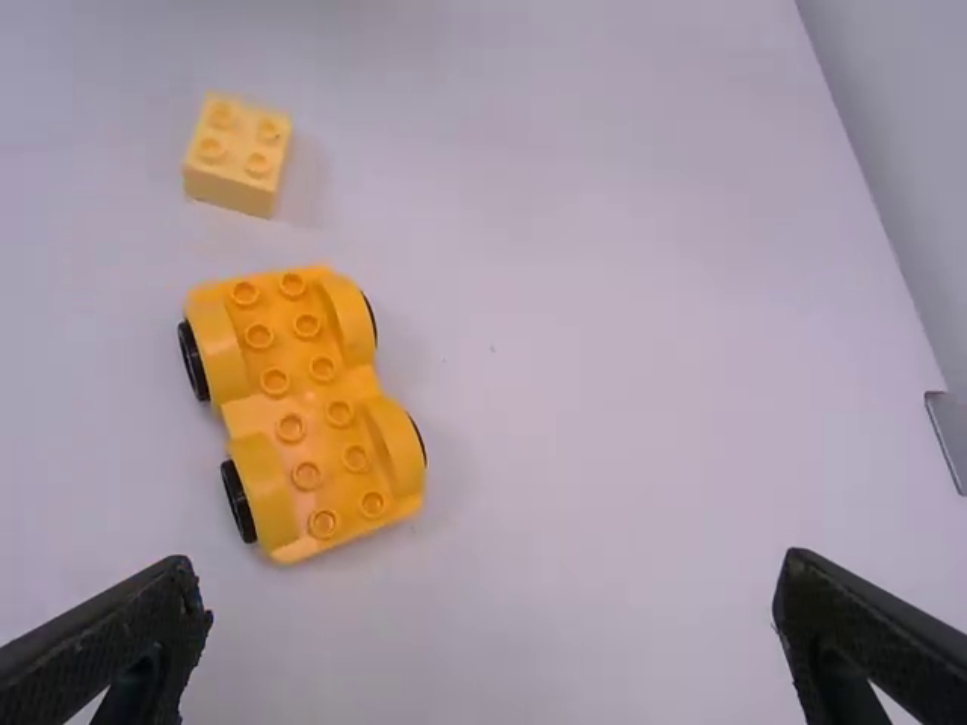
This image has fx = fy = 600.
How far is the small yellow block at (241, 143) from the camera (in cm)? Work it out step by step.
Physical size: about 4.0 cm
Endpoints: (223, 206), (252, 106)
Size in the image = sqrt((252 - 223)^2 + (206 - 106)^2) = 104 px
Depth = focal length * physical size / size in the image = 600 * 4.0 / 104 = 23.1 cm
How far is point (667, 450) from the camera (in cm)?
27.1
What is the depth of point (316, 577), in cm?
19.6
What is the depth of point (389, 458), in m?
0.191
